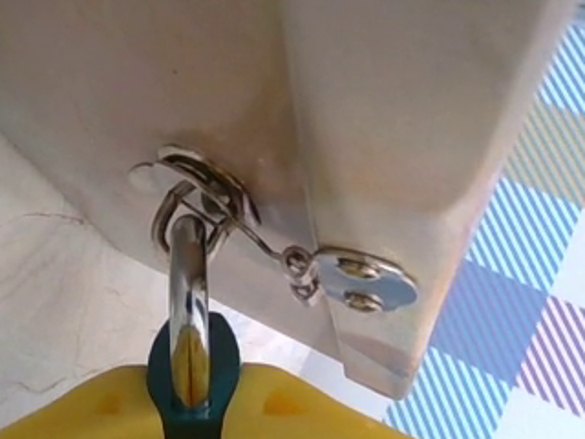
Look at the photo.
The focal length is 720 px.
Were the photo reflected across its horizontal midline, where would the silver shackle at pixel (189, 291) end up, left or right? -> left
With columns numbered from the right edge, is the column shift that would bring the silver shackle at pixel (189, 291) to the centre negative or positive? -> negative
